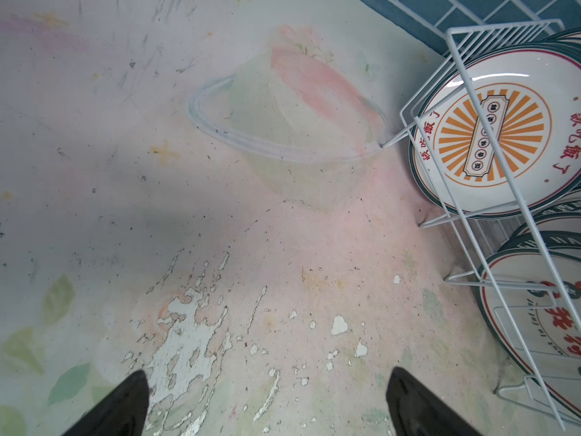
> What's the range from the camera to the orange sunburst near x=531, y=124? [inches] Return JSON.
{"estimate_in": 12.1}
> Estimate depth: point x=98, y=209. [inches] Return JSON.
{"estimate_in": 7.1}
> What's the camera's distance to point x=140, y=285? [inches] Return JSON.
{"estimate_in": 7.1}
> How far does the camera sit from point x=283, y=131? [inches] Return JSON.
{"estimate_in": 11.3}
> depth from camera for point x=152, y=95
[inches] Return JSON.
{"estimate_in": 8.9}
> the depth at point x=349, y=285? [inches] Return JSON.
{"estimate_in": 10.8}
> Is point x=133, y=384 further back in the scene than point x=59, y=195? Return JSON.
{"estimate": false}
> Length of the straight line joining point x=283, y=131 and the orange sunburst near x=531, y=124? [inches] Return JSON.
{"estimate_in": 10.8}
